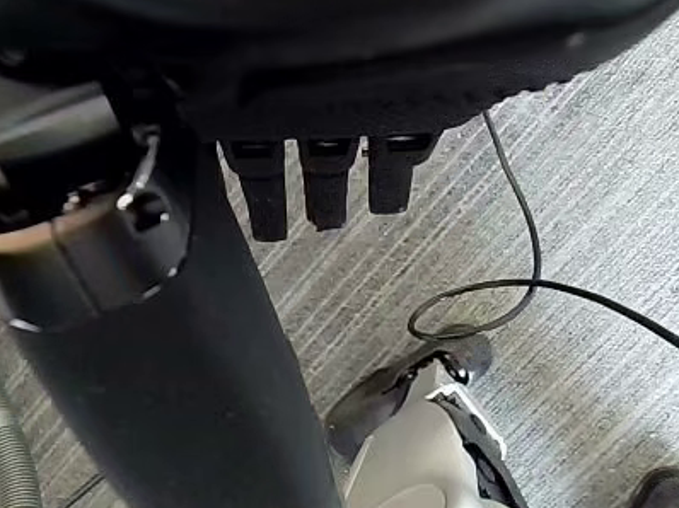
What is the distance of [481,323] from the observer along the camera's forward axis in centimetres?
60.1

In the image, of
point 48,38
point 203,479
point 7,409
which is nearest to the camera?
point 48,38

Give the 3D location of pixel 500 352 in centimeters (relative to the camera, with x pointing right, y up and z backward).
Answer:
(17.7, -11.0, -60.0)

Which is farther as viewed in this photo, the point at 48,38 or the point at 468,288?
the point at 468,288

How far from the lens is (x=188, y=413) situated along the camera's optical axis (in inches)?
2.96

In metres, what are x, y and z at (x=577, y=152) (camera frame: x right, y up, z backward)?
(0.253, 0.109, -0.599)

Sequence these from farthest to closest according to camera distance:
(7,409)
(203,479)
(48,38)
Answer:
1. (7,409)
2. (203,479)
3. (48,38)

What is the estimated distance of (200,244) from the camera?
0.068 meters

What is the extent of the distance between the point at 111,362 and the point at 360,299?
55.2 centimetres

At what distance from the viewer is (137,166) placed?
0.199ft

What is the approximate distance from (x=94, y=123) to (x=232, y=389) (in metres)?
0.043

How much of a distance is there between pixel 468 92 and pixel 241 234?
39 mm

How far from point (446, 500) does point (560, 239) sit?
16.31 inches

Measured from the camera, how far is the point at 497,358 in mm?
599

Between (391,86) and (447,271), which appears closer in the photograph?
(391,86)

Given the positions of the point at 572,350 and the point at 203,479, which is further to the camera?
the point at 572,350

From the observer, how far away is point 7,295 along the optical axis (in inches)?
2.30

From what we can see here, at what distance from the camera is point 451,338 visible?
1.913 ft

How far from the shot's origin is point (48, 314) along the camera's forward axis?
6.0cm

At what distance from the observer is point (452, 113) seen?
7.4 centimetres

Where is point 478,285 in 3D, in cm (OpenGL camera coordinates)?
(15.3, -3.6, -60.0)

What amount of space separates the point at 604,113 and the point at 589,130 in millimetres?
23
